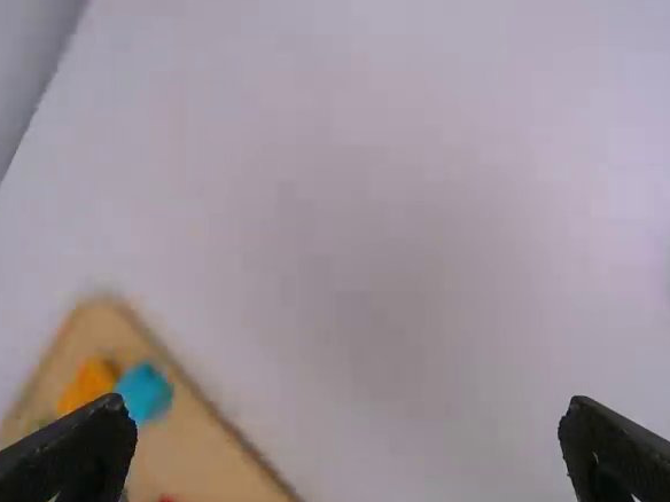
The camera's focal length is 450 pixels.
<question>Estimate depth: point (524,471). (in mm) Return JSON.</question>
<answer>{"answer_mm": 261}</answer>
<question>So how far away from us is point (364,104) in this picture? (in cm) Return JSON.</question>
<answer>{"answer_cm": 26.2}</answer>
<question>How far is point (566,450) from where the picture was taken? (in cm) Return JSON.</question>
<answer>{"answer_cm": 9.2}</answer>
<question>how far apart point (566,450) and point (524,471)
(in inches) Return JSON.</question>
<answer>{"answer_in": 8.0}</answer>
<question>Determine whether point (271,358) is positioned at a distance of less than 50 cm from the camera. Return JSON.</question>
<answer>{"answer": true}</answer>
